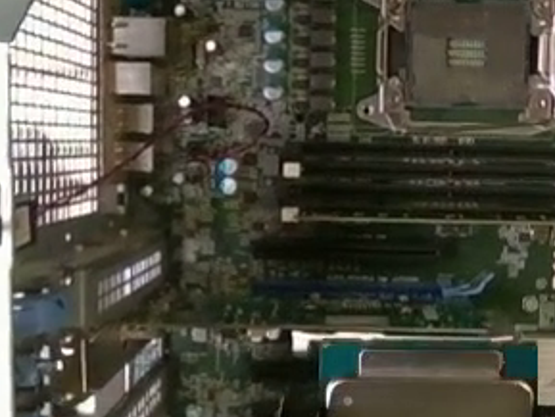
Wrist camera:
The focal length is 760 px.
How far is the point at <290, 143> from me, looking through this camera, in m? 0.367 meters
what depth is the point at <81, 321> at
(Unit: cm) 27.5 centimeters
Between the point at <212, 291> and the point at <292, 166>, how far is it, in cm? 7.7 centimeters
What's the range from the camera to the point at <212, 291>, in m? 0.379 meters
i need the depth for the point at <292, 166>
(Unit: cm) 34.9 centimeters
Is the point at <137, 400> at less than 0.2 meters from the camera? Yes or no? No
